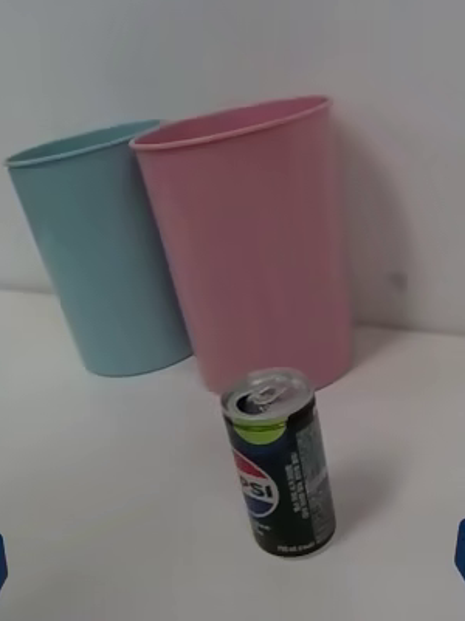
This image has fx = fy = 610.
- Give me the depth of the can @ (278, 468). Give it in centimetres. Leave out the unit.
= 32.3
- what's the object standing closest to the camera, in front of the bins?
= a Pepsi can
- Report the depth value at the spot at pixel (264, 460). Give it in centimetres. Leave out the unit.
= 32.2
- The spot at pixel (296, 335) nearer to the lens than the spot at pixel (416, 322)?
= Yep
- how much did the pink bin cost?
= Can't tell its price from the photo.
- Depth estimate for the spot at pixel (321, 584), please. Give it in centimetres. Leave out the unit.
= 33.0
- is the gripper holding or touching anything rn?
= no, nothing
